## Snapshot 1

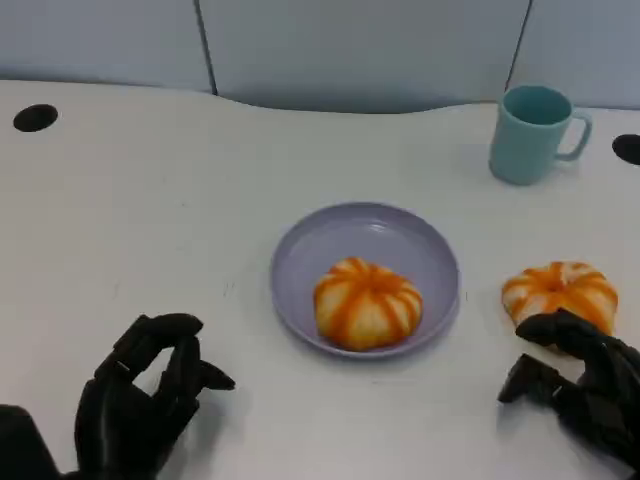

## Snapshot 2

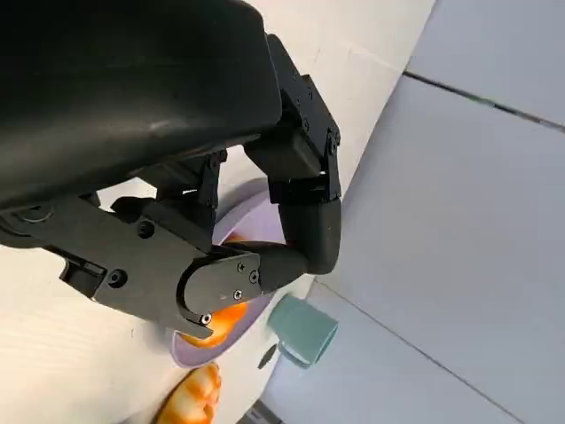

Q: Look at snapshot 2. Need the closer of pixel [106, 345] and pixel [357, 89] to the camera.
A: pixel [106, 345]
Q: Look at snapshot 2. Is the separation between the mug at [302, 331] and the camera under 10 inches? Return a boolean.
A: false
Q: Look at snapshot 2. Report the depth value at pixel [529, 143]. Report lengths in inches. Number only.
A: 17.7
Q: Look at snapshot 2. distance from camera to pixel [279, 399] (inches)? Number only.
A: 30.0
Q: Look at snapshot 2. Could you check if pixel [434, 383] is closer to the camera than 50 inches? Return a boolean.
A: true
